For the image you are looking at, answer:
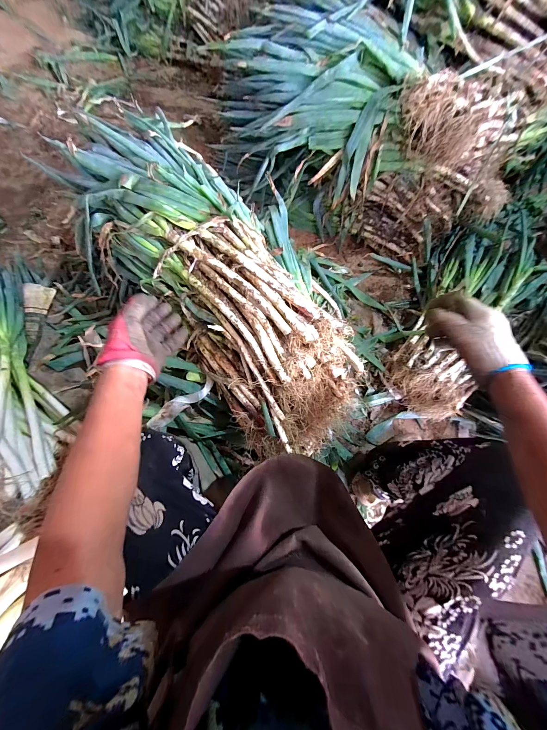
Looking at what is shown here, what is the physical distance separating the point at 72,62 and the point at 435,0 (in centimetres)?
184.8

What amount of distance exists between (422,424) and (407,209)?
746mm

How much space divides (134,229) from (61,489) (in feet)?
1.62

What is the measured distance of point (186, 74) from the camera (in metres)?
1.55

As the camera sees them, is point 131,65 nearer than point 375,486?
No

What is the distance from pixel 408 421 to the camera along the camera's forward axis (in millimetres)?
858

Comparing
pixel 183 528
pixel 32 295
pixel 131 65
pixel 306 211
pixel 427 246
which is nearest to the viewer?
pixel 183 528

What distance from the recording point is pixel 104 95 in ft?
4.55

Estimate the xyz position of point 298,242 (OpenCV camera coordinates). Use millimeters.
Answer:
(108, -520, 1144)

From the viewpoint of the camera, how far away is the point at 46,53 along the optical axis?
1532 millimetres

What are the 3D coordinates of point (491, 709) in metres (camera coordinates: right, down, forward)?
(0.135, 0.213, 0.166)

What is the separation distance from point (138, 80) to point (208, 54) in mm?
420

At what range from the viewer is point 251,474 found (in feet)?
1.61

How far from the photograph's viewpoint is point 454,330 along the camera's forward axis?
35.4 centimetres

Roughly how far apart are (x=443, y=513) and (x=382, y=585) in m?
0.14

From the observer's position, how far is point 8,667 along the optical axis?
0.586 feet

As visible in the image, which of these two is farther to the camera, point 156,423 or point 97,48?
point 97,48

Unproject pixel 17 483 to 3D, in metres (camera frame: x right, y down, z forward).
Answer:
(-0.487, 0.226, 0.510)

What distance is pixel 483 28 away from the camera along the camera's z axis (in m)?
0.83

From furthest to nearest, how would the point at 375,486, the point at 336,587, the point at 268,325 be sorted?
the point at 375,486 → the point at 268,325 → the point at 336,587

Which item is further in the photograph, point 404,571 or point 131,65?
point 131,65

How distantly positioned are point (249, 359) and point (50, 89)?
1.99 meters

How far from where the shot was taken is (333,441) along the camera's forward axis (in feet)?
2.60
